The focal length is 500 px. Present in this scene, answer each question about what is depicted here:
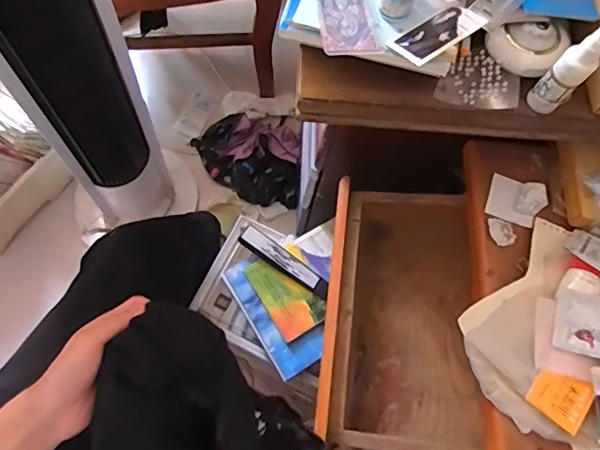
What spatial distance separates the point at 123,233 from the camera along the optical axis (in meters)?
0.706

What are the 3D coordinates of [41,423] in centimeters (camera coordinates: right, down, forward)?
(-20.7, 15.8, 40.7)

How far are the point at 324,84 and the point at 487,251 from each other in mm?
300

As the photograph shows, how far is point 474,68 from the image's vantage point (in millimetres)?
540

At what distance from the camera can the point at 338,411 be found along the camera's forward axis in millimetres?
673

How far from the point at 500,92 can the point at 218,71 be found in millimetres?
1235

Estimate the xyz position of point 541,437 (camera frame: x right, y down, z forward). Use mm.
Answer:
(256, 223, 568)

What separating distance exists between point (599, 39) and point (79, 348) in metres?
0.525

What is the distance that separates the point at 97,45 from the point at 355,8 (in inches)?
17.02

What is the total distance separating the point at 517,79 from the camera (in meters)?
0.525

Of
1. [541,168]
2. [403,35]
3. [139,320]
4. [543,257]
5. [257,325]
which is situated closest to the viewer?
[139,320]

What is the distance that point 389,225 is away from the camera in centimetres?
82.6

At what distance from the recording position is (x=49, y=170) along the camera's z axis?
1.153 meters

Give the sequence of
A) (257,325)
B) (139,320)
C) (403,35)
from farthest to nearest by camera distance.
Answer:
1. (257,325)
2. (403,35)
3. (139,320)

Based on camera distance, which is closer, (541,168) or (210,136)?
(541,168)

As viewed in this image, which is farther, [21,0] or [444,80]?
[21,0]

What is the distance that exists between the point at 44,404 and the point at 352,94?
0.401 m

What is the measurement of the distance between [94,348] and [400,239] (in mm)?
522

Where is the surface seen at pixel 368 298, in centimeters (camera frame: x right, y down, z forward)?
(10.8, 11.4, 81.1)

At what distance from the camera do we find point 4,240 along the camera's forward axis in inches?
47.04

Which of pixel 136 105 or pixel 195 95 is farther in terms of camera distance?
pixel 195 95

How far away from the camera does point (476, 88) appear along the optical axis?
533 mm

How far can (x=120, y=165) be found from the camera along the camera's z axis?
98.3 centimetres
